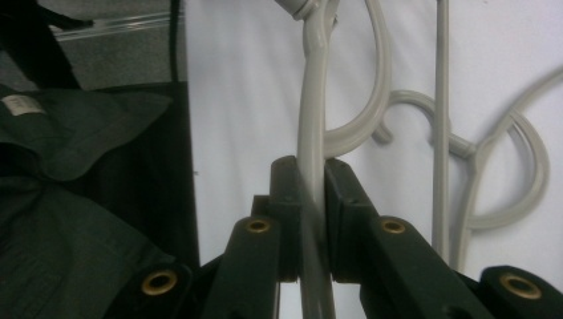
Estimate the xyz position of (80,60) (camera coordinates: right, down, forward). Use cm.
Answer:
(-83.2, -41.0, 118.8)

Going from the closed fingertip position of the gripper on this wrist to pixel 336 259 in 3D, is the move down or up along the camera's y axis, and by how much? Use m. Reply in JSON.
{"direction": "down", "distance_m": 0.020}

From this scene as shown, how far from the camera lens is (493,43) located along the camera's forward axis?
285 mm

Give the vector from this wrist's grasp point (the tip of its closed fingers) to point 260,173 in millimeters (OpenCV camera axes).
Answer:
(-24, 4, 105)

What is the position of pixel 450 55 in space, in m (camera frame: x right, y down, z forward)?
(0.164, -0.101, 0.277)

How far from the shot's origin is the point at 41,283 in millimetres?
221

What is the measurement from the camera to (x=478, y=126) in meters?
0.240

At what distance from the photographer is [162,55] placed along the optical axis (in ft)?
3.936

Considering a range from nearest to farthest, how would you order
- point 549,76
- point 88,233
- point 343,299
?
point 343,299 < point 88,233 < point 549,76

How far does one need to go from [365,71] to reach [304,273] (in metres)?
0.228

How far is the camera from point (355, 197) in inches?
2.80

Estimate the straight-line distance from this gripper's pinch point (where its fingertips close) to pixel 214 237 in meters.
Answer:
0.109

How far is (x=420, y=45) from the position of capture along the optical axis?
0.282 m

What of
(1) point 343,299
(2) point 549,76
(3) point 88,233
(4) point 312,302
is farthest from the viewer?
(2) point 549,76

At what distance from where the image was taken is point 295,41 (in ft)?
0.921

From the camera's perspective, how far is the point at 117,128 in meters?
0.294

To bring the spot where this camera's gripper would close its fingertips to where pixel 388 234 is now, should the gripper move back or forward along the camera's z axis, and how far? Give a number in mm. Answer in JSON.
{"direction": "back", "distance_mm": 49}

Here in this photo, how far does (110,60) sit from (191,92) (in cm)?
118.3

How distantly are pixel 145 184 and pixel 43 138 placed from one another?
0.105 meters

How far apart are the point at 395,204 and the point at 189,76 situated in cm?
20.2

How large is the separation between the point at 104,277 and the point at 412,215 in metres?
0.245

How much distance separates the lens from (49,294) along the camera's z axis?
220 millimetres

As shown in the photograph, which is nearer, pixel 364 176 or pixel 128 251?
pixel 364 176

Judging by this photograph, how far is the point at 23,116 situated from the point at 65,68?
0.579 feet

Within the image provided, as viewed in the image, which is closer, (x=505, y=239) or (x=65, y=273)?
(x=505, y=239)

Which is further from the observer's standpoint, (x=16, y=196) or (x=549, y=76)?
(x=549, y=76)

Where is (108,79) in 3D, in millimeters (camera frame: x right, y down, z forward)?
(-692, -322, 1149)
